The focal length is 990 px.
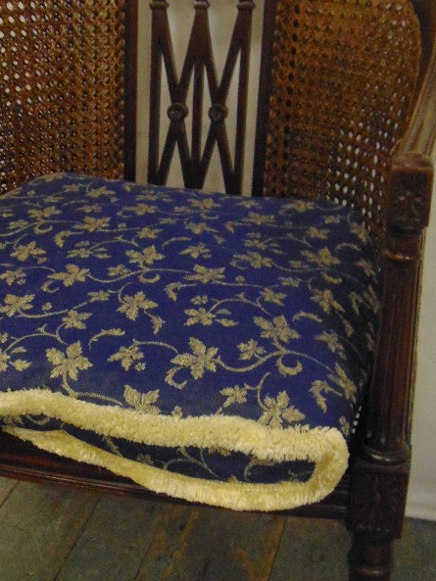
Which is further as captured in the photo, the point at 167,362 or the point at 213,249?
the point at 213,249

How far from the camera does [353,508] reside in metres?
0.93

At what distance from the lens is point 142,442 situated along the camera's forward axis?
2.92 feet

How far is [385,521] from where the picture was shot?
92 centimetres

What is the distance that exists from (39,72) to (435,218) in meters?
0.62

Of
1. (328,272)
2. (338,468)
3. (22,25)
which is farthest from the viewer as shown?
(22,25)

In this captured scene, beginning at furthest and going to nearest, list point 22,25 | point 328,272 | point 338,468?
point 22,25
point 328,272
point 338,468

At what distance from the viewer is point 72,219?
1.19 m

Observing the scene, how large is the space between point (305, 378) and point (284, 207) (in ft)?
1.35

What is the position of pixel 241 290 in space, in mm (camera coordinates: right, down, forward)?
(23, 0, 1013)

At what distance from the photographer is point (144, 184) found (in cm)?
136

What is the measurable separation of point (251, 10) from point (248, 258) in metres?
0.41

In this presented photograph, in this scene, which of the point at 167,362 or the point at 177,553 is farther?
the point at 177,553

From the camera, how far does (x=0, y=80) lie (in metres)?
1.31

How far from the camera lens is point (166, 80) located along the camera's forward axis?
58.9 inches

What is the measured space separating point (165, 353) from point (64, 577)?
644 mm

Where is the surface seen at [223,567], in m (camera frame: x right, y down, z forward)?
(0.01, 0.41, 1.47)

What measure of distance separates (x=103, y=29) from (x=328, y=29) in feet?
1.01

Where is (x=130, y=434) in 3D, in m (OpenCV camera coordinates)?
(-0.08, 0.13, 0.89)

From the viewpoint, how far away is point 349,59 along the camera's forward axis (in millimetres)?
1263

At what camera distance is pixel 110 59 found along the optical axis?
4.51 ft

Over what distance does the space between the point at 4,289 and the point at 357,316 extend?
1.19 ft

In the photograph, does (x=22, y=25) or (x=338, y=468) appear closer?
(x=338, y=468)
